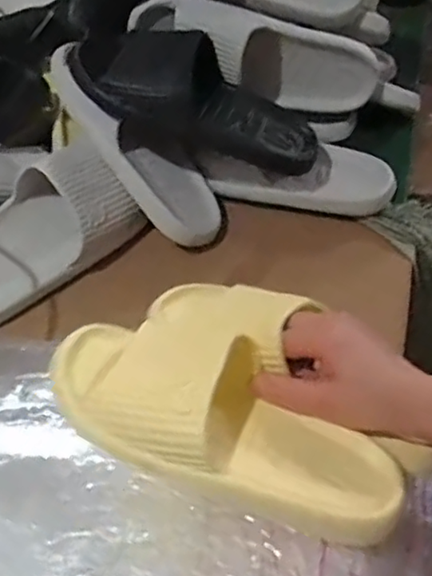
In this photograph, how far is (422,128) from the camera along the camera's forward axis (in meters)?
0.799

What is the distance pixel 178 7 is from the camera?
68.5 cm

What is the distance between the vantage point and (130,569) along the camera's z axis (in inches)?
19.00

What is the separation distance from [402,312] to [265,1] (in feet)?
1.316

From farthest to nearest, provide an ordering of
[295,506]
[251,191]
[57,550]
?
[251,191] → [57,550] → [295,506]

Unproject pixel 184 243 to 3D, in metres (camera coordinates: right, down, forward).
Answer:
(-0.034, -0.050, 0.694)

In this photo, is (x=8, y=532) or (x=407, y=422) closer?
(x=407, y=422)

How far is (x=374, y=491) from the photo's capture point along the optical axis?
0.424 m

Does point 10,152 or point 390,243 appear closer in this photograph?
point 390,243

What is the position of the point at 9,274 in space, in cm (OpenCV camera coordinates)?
(-21.3, -1.5, 67.1)

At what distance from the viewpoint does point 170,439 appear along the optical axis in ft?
1.342

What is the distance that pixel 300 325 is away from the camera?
1.538 feet

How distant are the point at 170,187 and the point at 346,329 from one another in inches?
12.53

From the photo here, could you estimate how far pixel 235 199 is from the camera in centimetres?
74.2

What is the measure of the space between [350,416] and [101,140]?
1.331ft

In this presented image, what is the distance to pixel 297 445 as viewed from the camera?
1.472ft

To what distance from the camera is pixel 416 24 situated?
4.116ft

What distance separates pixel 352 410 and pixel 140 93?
397mm

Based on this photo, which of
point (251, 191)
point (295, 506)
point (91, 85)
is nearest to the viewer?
point (295, 506)

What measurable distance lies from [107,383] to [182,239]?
27.7 centimetres

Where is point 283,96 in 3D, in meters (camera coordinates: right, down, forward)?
(0.085, -0.242, 0.772)

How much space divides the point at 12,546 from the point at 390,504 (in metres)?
0.284
